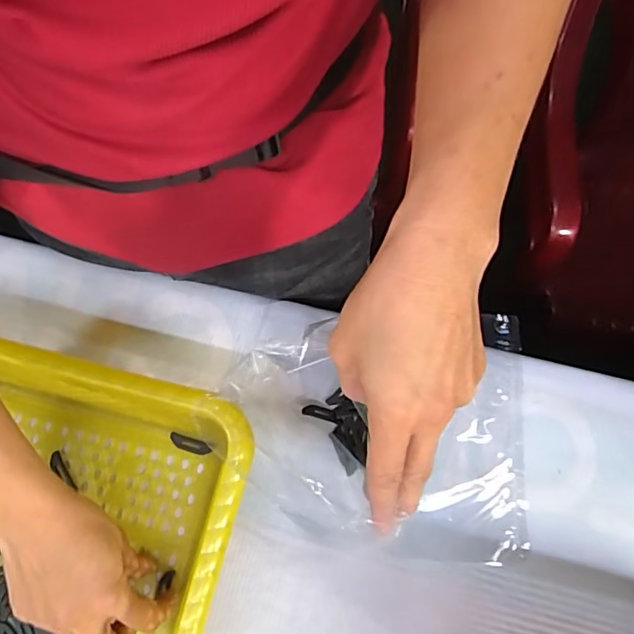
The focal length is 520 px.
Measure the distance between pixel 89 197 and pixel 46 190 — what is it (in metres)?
0.031

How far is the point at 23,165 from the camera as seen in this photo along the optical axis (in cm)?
30.2

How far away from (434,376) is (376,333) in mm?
34

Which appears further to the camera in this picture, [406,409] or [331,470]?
[331,470]

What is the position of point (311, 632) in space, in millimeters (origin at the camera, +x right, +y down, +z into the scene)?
(-4, 233, 371)

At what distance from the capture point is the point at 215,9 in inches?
8.73

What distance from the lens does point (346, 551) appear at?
15.37 inches

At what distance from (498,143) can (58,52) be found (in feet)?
0.628

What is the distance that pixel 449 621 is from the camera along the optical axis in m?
0.381

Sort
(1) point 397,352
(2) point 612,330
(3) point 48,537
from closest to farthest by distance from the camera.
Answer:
(1) point 397,352 → (3) point 48,537 → (2) point 612,330

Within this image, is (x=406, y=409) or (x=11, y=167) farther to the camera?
(x=11, y=167)

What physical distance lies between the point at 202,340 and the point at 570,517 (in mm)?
322

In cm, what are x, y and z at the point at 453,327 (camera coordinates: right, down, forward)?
(6.0, 0.6, 23.8)

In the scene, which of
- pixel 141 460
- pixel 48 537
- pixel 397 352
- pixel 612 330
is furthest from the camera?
pixel 612 330

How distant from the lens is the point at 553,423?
0.428m

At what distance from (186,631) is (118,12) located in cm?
31.4

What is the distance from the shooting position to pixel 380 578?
0.386 m

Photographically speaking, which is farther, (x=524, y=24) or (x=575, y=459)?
(x=575, y=459)

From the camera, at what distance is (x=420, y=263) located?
0.228 m

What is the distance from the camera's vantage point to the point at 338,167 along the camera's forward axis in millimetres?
359

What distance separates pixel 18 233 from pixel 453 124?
0.382m

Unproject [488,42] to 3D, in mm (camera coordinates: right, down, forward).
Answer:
(72, -117, 240)

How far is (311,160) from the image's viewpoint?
337mm
